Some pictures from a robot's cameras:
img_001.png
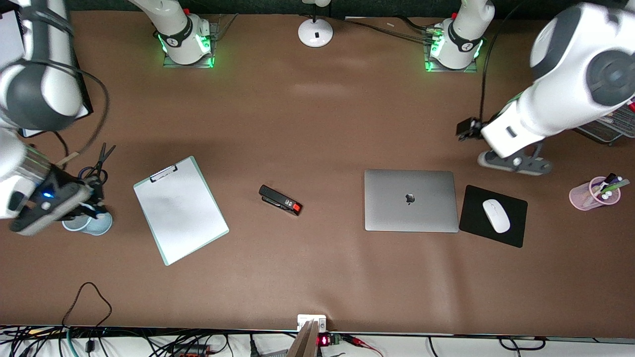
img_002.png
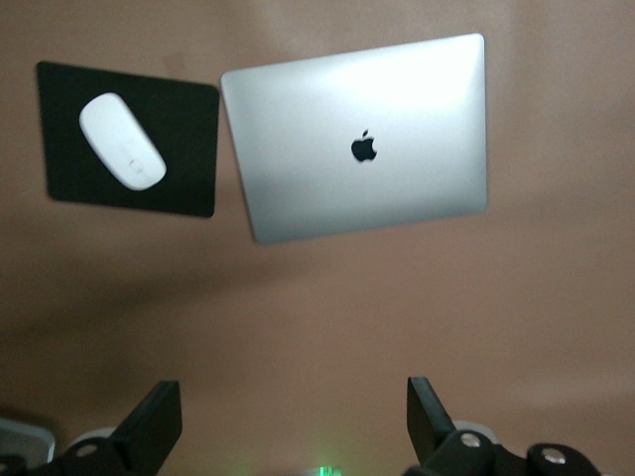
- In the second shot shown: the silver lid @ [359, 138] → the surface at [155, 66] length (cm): 24.8
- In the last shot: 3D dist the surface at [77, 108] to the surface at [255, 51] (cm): 21.9
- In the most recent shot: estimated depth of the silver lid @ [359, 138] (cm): 46.3
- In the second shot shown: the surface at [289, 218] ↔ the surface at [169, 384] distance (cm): 35.9
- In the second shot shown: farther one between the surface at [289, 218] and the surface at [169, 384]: surface at [289, 218]
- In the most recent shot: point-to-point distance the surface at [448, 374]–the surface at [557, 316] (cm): 18.0
